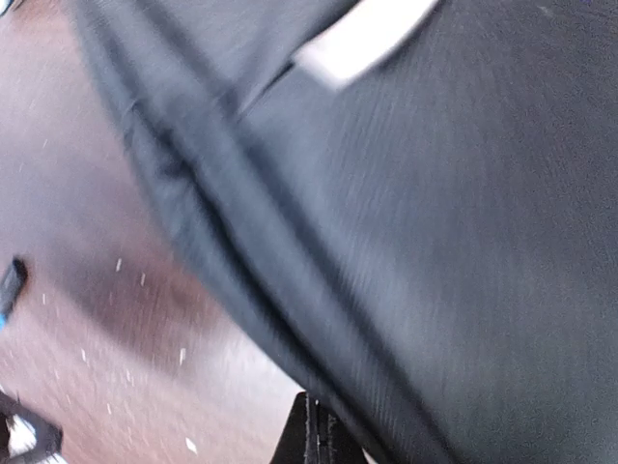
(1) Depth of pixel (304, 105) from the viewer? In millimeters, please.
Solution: Looking through the camera, pixel (304, 105) is about 150 mm away.
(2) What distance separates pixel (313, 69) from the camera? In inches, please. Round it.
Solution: The camera sees pixel (313, 69) at a depth of 6 in.
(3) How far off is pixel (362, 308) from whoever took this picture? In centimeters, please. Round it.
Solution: The range from the camera to pixel (362, 308) is 14 cm.
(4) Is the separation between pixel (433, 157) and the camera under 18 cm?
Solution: Yes.
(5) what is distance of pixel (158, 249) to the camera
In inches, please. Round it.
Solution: Pixel (158, 249) appears at a camera distance of 7 in.
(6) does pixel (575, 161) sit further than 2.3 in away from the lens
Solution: Yes.
